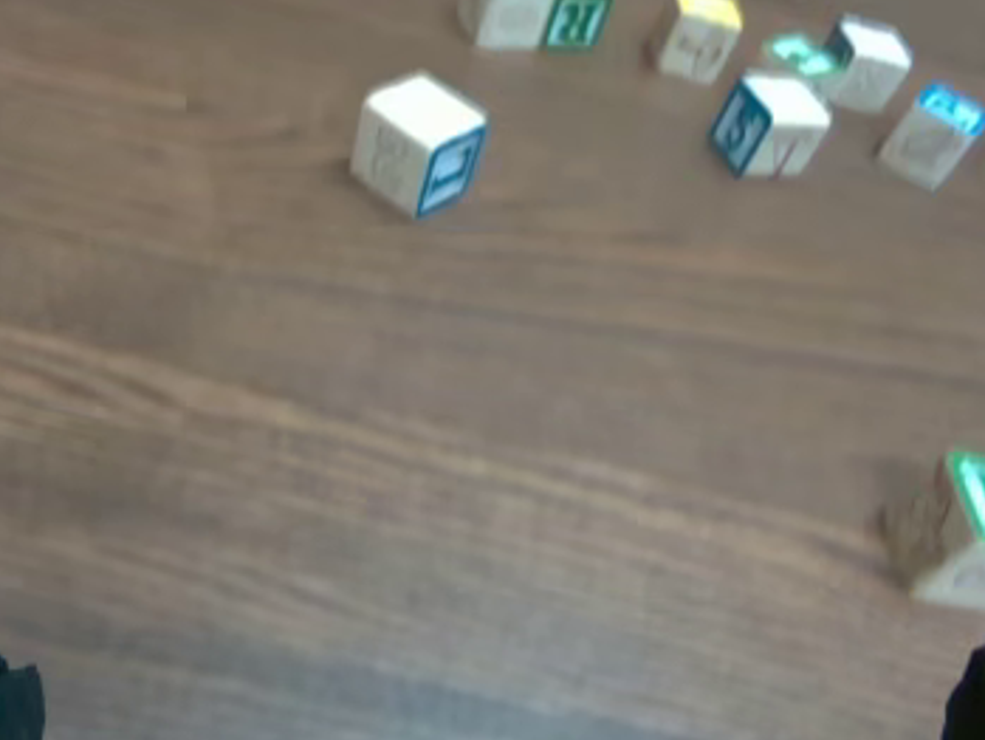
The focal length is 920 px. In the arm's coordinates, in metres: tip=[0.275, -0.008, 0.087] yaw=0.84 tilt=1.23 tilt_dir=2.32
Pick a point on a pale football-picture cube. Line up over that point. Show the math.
Pale football-picture cube: pixel (421, 128)
Going straight down, the gripper lands: below the picture
Error right in the picture ≈ 0.004 m
Error up in the picture ≈ 0.216 m
Picture right, in the arm's axes = (cos(yaw), sin(yaw)) = (cos(0.84), sin(0.84)) = (0.667, 0.745)
Picture up, in the arm's axes = (-sin(yaw), cos(yaw)) = (-0.745, 0.667)
Move = error right · picture right + error up · picture up = 0.004 · (0.667, 0.745) + 0.216 · (-0.745, 0.667) = (-0.158, 0.147) m
Goal = tip + move = (0.275, -0.008) + (-0.158, 0.147) = (0.117, 0.139) m
Length of the move = √((-0.158)² + 0.147²) = 0.216 m
Lined up already (within 0.02 m)? 0.216 ≥ 0.02, so no
